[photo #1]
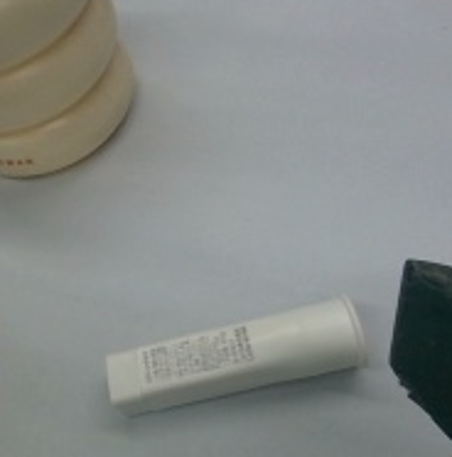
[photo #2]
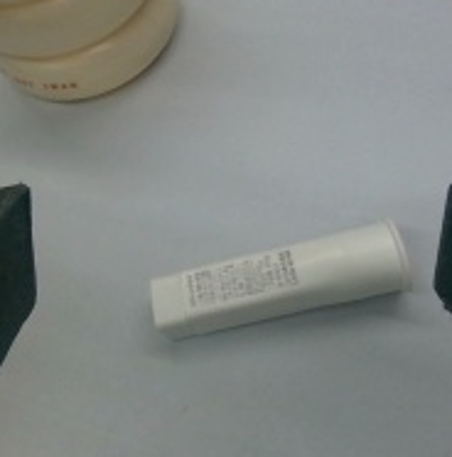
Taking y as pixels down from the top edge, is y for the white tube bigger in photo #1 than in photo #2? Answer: yes
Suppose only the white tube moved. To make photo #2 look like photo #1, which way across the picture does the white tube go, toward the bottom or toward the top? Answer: toward the bottom
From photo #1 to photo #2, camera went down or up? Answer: down
